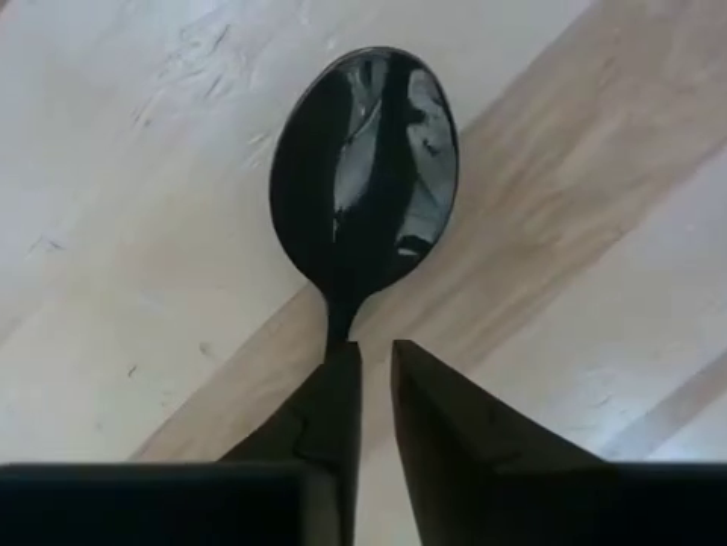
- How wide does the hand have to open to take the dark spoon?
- Around 4.6 centimeters.
